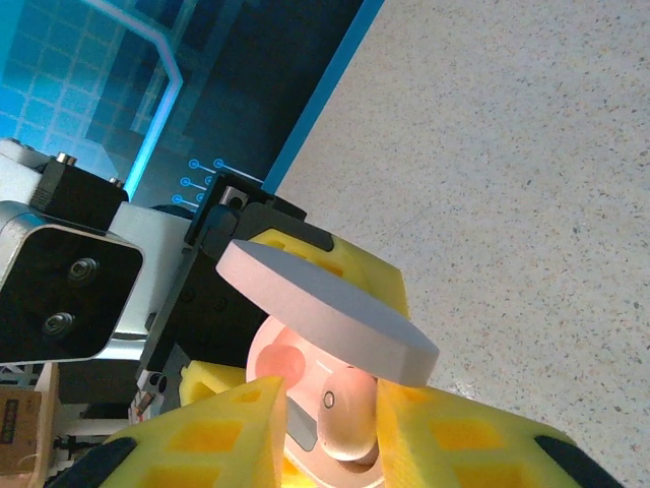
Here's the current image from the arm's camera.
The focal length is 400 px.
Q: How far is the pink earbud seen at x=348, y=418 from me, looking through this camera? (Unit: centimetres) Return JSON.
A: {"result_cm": 9.2}
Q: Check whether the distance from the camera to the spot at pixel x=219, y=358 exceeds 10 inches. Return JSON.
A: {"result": false}
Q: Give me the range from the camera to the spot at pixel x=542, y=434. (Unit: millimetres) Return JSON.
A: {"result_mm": 63}
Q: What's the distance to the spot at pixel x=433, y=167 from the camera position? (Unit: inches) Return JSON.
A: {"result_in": 18.0}
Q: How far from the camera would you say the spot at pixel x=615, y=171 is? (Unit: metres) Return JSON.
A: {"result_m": 0.315}
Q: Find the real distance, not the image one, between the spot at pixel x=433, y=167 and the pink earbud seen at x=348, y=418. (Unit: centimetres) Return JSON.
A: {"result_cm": 40.6}
